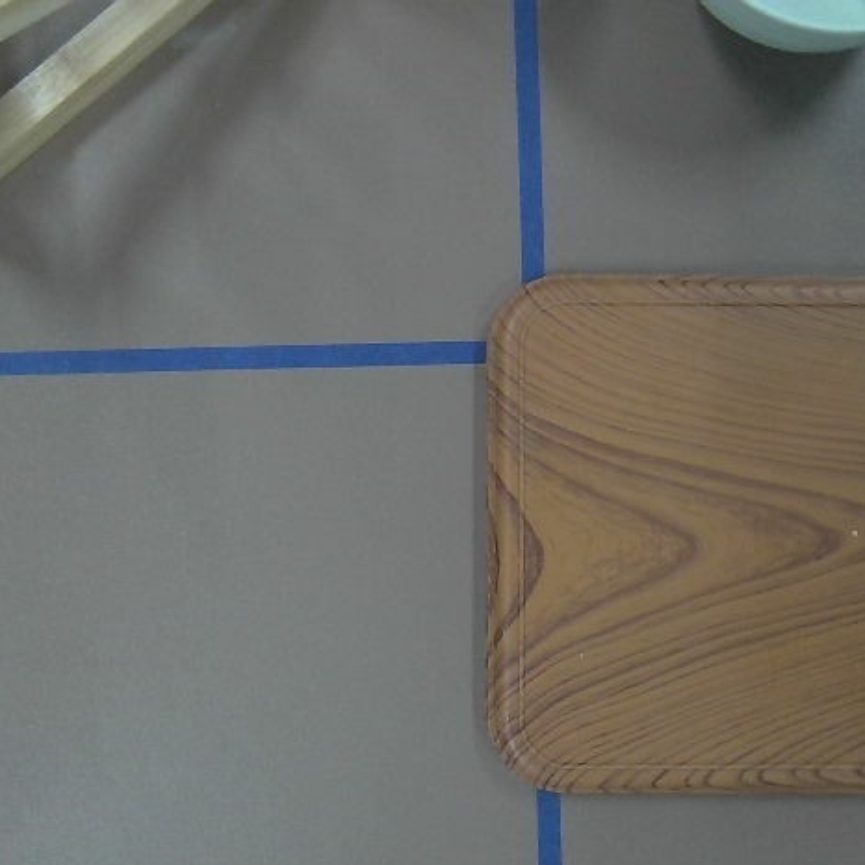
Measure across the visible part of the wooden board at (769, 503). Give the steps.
Actual size ≈ 21.3 cm
Edges: (769, 281), (769, 789)
Size in the image = 789 − 281 = 508 px
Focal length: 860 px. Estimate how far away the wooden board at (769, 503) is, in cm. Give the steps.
Distance = focal length × actual size ÷ size in the image = 860 × 21.3 ÷ 508 = 36.1 cm
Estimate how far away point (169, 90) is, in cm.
38.2
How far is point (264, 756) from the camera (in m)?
0.368
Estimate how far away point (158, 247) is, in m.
0.379
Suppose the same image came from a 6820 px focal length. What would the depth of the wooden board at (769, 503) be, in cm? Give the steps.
Distance = focal length × actual size ÷ size in the image = 6820 × 21.3 ÷ 508 = 286.0 cm
